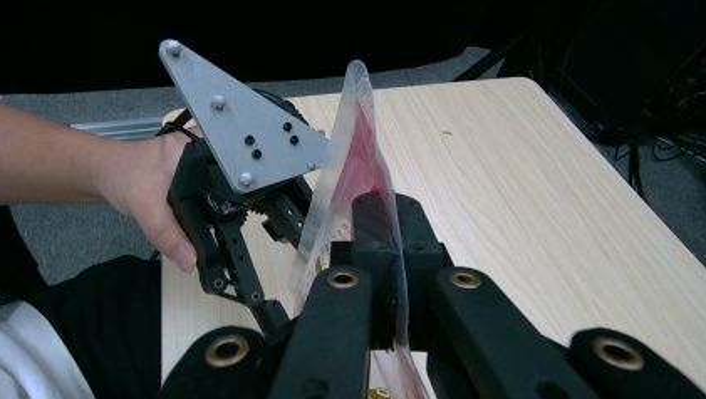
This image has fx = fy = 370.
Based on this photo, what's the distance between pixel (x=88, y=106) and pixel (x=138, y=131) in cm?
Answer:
around 24 cm
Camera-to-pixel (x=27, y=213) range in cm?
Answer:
around 105 cm
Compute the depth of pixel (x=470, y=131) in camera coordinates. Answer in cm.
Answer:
around 53 cm
